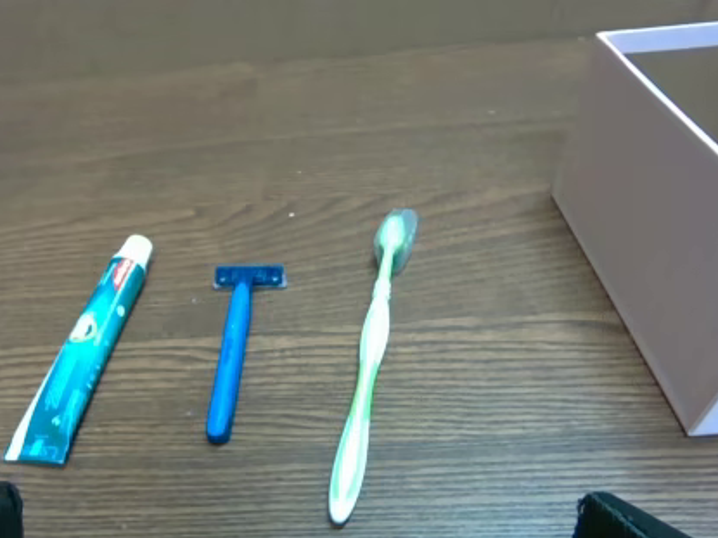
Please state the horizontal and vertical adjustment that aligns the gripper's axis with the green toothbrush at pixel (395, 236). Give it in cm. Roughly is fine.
Shift 5 cm right and 3 cm down.

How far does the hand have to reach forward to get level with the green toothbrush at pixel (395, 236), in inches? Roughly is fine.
Close to 9 in.

